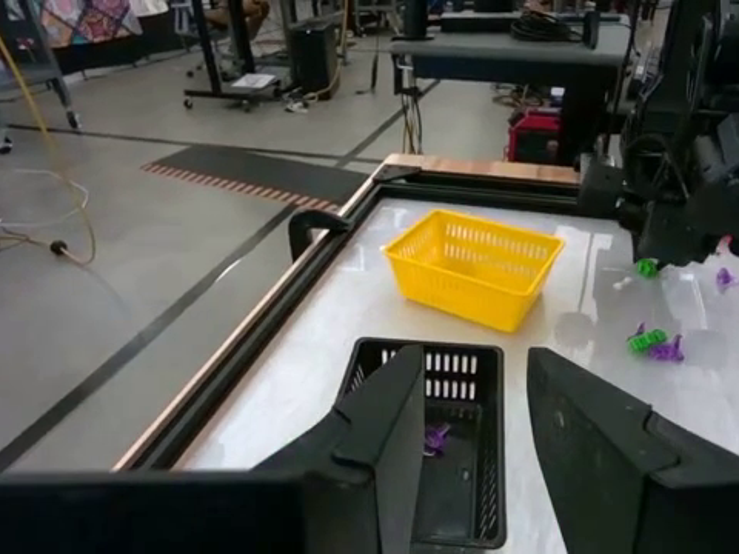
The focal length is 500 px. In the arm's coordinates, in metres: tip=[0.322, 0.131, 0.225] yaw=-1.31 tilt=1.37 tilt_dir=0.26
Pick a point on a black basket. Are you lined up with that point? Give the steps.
Black basket: at (461, 514)
Spot straight below the gripper: below the picture
Error right in the picture: about 0.001 m
Error up in the picture: about 0.112 m
Picture right, in the arm's axes = (cos(yaw), sin(yaw)) = (cos(-1.31), sin(-1.31)) = (0.258, -0.966)
Picture up, in the arm's axes = (-sin(yaw), cos(yaw)) = (0.966, 0.258)
Move = error right * picture right + error up * picture up = 0.001 * (0.258, -0.966) + 0.112 * (0.966, 0.258) = (0.108, 0.028) m
Target = tip + move = (0.322, 0.131) + (0.108, 0.028) = (0.430, 0.159) m
Distance to move = sqrt(0.108^2 + 0.028^2) = 0.112 m
Lined up (within 0.02 m)? 0.112 >= 0.02, so no
